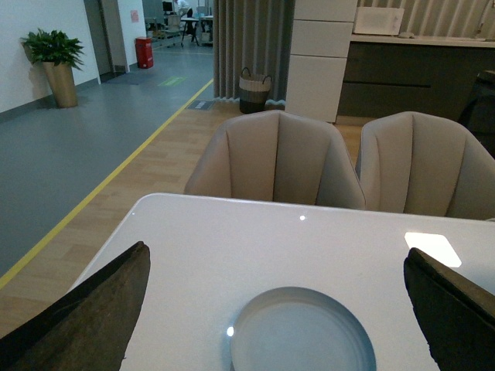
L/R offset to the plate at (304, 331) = right: 7.7 cm
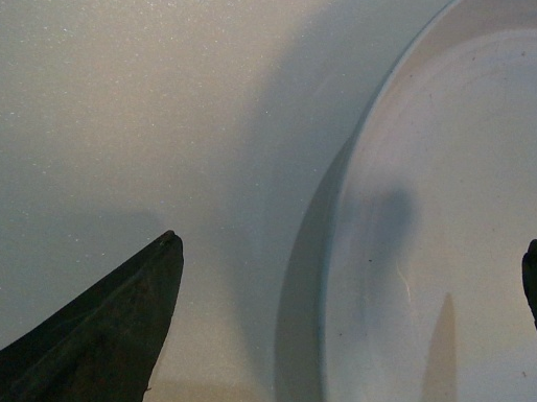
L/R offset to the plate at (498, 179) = right: 5.4 cm
